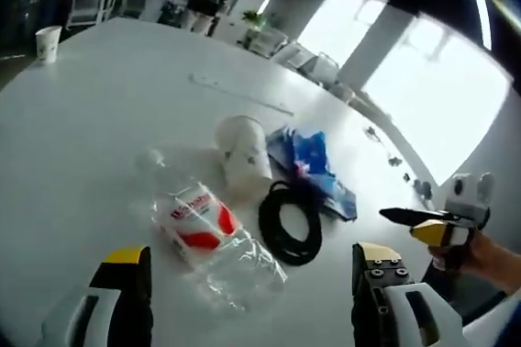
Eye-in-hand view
The white cup at (240,139) has a width of 0.054 meters.
The estimated length of the white cup at (240,139) is 0.111 meters.
